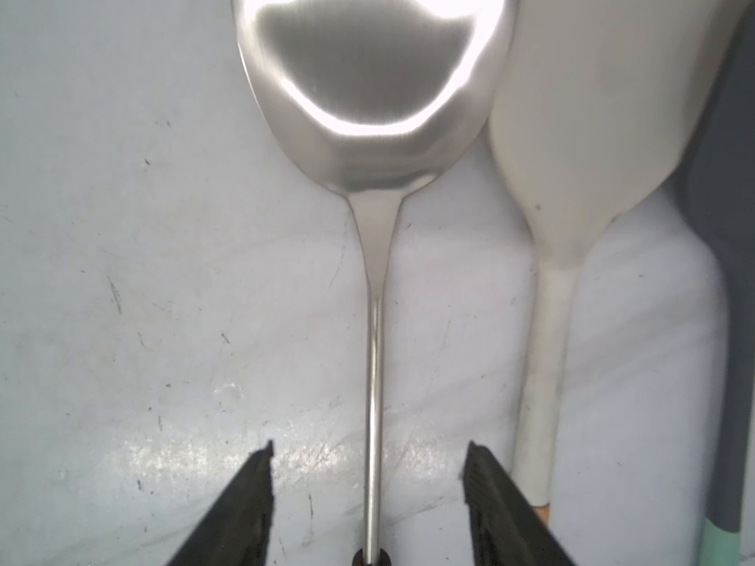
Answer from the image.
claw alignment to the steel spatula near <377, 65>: 0.3 centimetres right, 8.5 centimetres up
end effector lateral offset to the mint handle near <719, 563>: 16.1 centimetres right
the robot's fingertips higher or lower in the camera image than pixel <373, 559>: higher
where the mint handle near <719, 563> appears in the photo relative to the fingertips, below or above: below
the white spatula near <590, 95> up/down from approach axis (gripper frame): 7.6 centimetres up
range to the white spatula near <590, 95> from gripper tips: 13.7 centimetres
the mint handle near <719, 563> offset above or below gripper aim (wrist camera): 10.6 centimetres down
